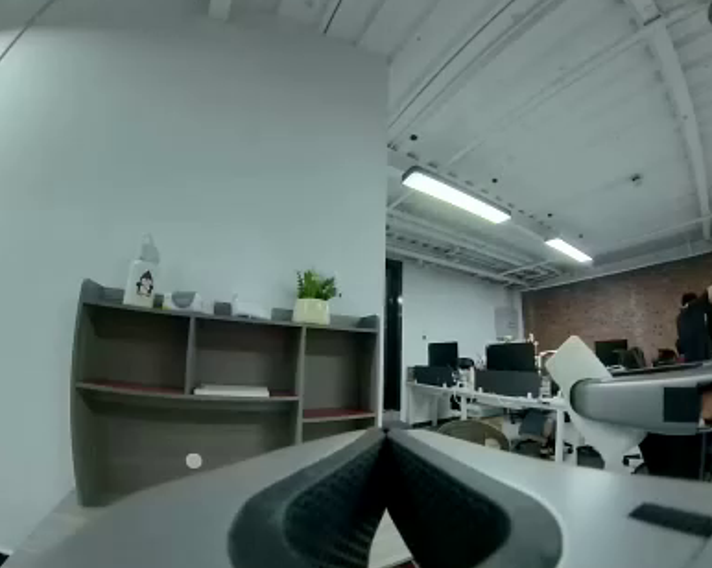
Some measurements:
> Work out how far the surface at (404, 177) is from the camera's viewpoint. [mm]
Around 1936 mm.
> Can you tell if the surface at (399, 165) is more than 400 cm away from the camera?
Nope.
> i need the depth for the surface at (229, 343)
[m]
About 0.791 m.
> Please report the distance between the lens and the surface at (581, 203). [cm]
Its depth is about 259.4 cm.
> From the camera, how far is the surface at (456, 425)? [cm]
About 180.0 cm from the camera.
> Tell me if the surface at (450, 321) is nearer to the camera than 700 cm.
Yep.
